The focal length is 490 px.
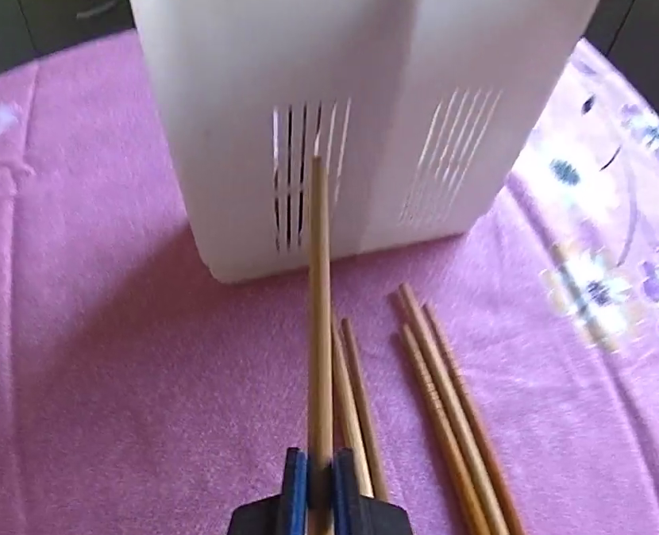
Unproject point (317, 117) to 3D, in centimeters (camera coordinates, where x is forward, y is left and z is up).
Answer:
(14.2, 0.3, 4.5)

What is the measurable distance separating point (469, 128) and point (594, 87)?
0.850 ft

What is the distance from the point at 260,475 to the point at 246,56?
0.468 feet

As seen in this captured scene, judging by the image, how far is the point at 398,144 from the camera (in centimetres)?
16.3

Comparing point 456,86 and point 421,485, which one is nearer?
point 456,86

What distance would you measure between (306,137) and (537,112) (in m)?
0.09

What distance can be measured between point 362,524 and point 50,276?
0.20 meters

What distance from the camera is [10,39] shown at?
123.2cm

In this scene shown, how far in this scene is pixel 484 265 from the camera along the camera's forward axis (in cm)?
23.0

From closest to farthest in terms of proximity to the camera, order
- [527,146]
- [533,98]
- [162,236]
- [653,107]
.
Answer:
[533,98], [162,236], [527,146], [653,107]

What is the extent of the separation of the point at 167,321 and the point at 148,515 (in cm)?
8.3

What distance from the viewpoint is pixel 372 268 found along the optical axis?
0.22 meters

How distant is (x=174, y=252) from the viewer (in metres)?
0.22

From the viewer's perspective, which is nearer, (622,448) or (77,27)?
(622,448)

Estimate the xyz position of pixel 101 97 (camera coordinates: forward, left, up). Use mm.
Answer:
(284, 147, 117)

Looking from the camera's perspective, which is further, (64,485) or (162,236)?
(162,236)

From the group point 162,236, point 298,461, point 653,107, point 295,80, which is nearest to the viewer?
point 298,461

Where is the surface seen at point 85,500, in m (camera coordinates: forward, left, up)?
(0.157, 0.096, -0.088)

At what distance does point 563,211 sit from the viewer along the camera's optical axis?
0.26 m

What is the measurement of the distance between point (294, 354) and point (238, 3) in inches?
5.43

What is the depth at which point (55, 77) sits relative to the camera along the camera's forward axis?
0.30 m

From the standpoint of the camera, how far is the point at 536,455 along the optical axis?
0.595 ft

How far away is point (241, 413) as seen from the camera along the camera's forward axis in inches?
7.18
